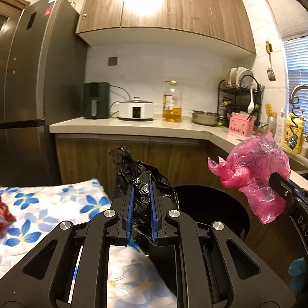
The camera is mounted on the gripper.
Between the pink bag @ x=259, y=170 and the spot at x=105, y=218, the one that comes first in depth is the spot at x=105, y=218.
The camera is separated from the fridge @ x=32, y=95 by 55.1 cm.
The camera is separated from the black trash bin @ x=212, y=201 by 36.9 cm.
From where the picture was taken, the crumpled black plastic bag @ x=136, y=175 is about 12.2 cm away.
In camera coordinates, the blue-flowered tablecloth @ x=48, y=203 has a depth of 32.6 cm.
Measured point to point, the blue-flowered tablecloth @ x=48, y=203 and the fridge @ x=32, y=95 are 65.5 cm apart.
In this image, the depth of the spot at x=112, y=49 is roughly 108.5 cm.
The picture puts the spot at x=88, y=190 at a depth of 44.1 cm.
